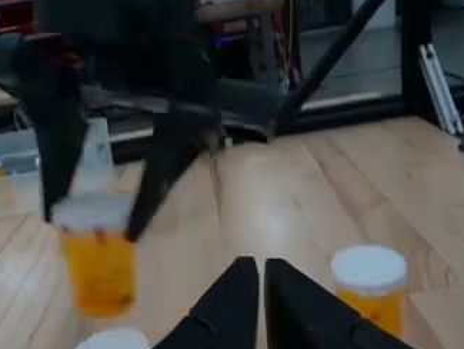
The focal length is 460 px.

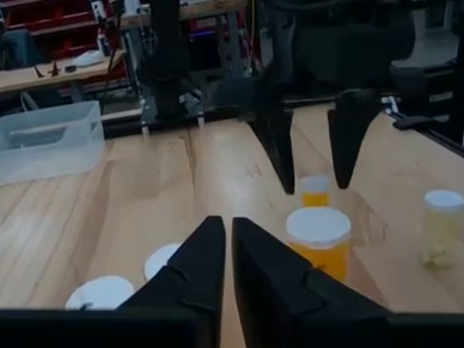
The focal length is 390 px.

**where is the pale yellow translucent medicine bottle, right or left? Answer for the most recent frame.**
Right

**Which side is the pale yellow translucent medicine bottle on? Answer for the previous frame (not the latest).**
Left

